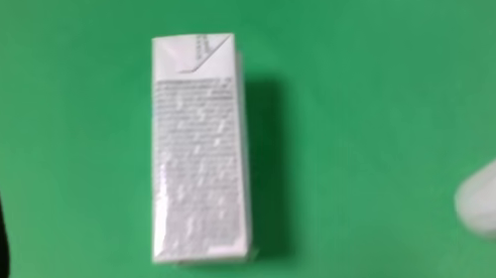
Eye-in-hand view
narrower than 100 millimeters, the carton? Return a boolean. true
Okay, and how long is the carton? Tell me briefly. I'd say 104 millimeters.
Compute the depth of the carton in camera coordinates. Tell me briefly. Around 279 millimeters.
